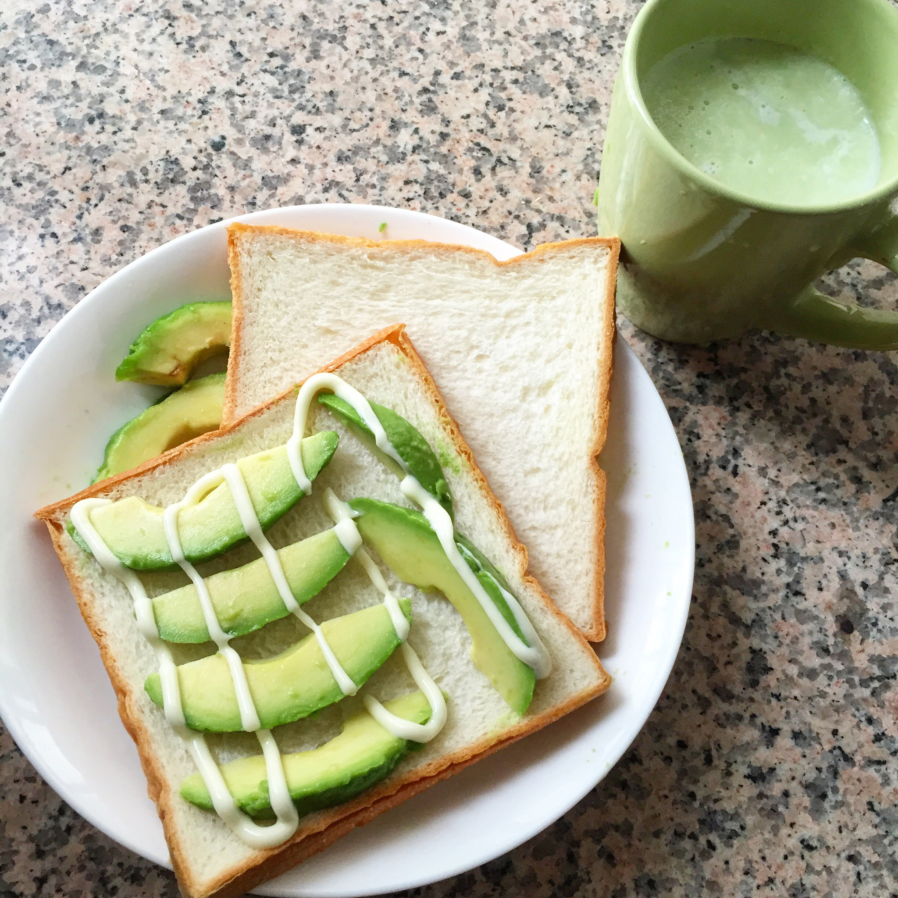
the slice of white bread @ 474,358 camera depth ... 37.4 centimetres
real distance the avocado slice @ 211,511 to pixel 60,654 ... 6.0 centimetres
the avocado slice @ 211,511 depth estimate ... 34.1 centimetres
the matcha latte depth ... 34.6 centimetres
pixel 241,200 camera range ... 41.4 centimetres
